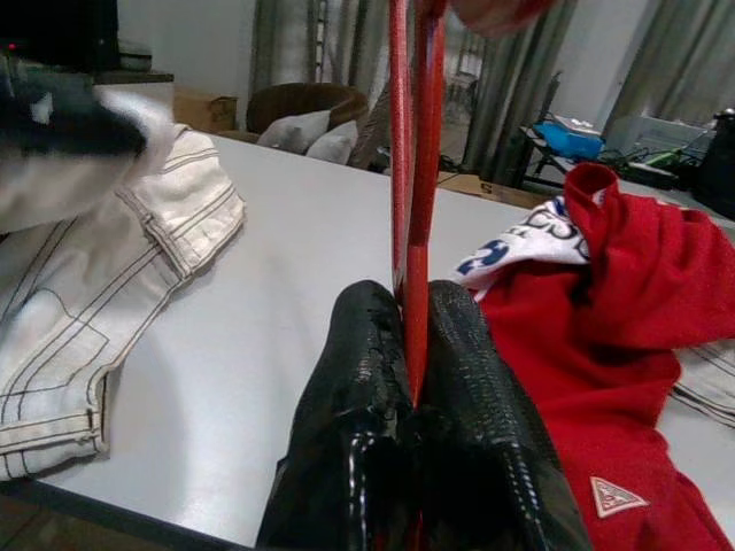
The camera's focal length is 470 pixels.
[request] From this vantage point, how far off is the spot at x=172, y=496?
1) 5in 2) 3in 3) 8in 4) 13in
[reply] 3)
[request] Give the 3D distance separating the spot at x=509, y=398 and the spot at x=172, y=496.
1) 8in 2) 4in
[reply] 1)
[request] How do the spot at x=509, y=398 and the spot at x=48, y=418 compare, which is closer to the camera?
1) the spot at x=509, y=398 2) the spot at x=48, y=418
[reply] 1)
